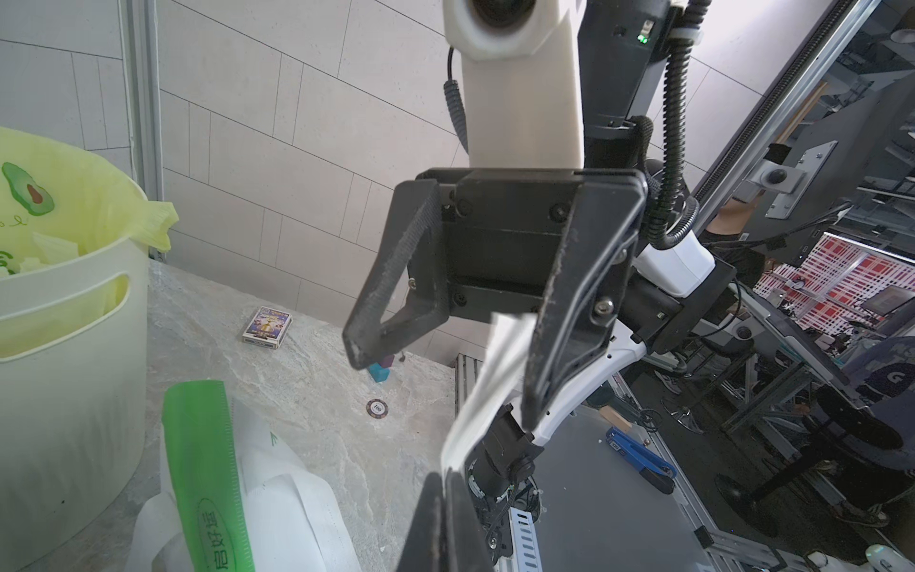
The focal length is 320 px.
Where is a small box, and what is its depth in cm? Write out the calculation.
Position in the image: (265, 332)
Opposite edges: (251, 320), (284, 336)
Span in pixels = sqrt((284 - 251)**2 + (336 - 320)**2) = 37 px
Actual span ~ 6.7 cm
Distance from the camera = focal length * actual span / span in pixels = 320 * 6.7 / 37 = 57.9 cm
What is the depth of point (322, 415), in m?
0.523
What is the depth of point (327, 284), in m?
0.730
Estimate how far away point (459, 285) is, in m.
0.166
